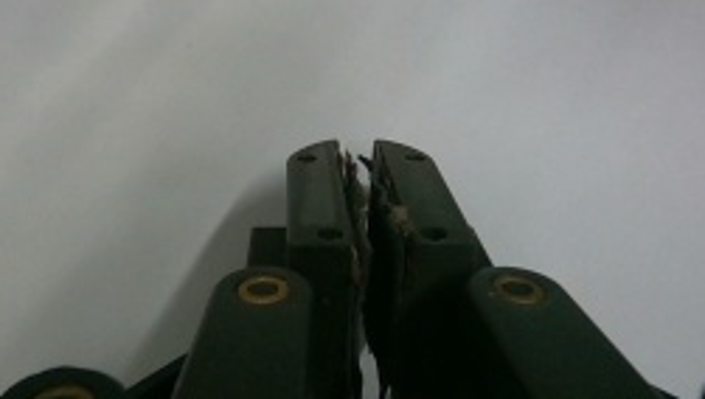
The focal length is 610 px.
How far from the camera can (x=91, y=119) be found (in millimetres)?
113

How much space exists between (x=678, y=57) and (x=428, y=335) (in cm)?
10.2

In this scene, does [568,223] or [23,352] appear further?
[568,223]

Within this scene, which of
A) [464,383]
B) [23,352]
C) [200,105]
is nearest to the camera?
[464,383]

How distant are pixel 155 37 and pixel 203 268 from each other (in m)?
0.05

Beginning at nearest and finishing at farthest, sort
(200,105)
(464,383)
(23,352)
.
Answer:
(464,383)
(23,352)
(200,105)

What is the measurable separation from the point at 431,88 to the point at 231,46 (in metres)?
0.04

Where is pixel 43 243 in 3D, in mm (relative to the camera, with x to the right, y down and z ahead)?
(-55, 8, 104)

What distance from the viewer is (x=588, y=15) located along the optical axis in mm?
142

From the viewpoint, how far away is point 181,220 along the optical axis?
11.0cm

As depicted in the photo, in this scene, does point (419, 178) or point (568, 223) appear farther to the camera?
point (568, 223)

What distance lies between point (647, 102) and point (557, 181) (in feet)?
0.10

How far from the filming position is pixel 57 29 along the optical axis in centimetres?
11.8

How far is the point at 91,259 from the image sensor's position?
0.10 metres

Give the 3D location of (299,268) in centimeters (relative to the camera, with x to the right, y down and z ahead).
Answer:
(-0.7, 0.9, 7.7)

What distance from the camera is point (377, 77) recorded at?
127 millimetres

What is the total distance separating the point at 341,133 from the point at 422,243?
0.05 meters

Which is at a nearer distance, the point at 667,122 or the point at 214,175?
the point at 214,175

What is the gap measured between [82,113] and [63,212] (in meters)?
0.02

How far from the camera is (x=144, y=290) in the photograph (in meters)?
0.10

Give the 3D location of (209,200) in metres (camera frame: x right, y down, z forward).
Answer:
(-0.027, 0.000, 0.112)

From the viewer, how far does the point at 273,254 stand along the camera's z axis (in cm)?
8.8

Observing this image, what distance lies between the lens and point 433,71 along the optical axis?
0.426 ft
